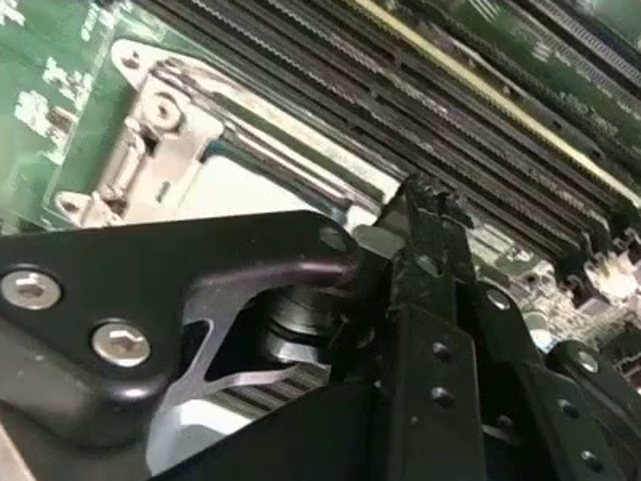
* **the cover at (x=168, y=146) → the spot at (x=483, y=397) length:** 10.7 cm
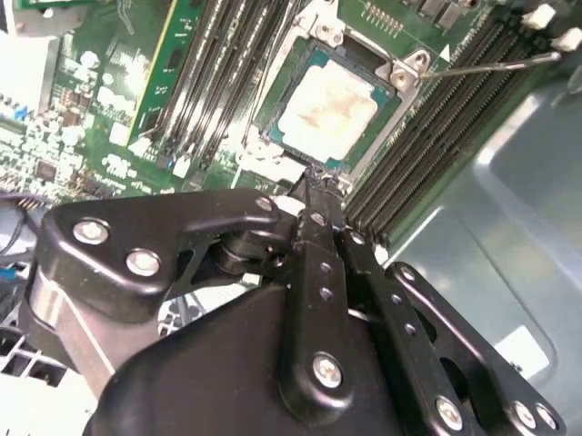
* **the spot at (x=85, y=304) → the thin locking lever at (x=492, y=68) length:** 15.7 cm
